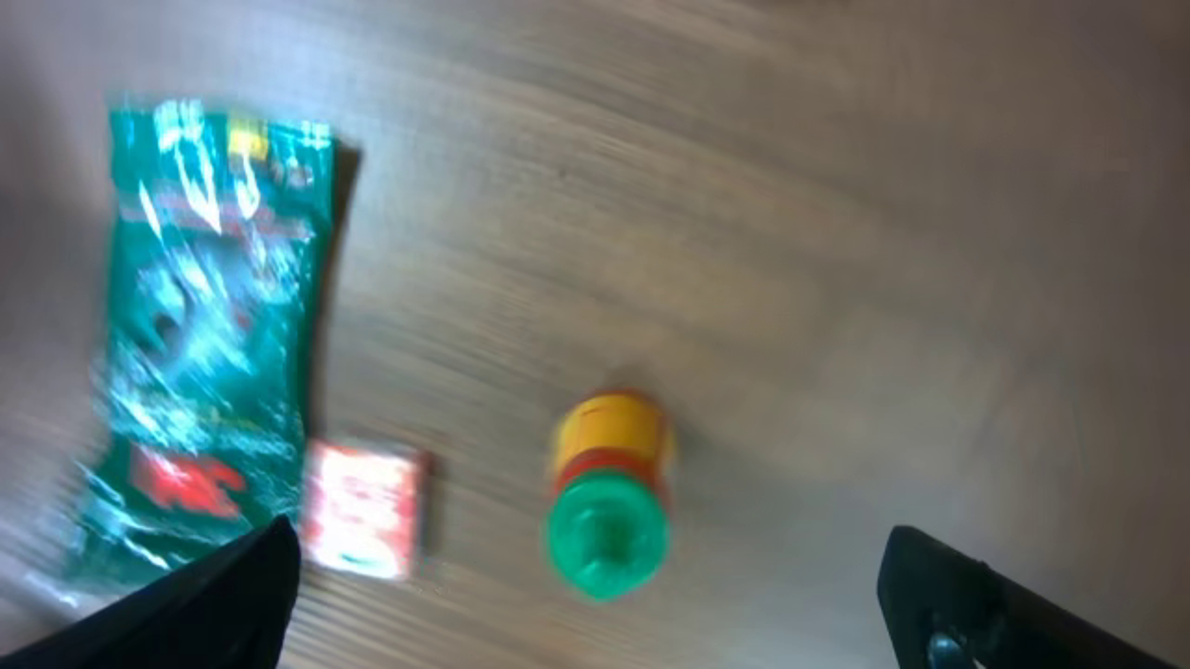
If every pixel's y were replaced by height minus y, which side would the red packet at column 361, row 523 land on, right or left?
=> left
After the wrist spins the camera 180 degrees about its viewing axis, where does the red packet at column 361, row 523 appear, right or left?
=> right
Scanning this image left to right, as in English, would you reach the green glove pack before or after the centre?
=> before
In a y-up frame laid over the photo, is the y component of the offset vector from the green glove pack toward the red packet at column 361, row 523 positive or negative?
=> negative
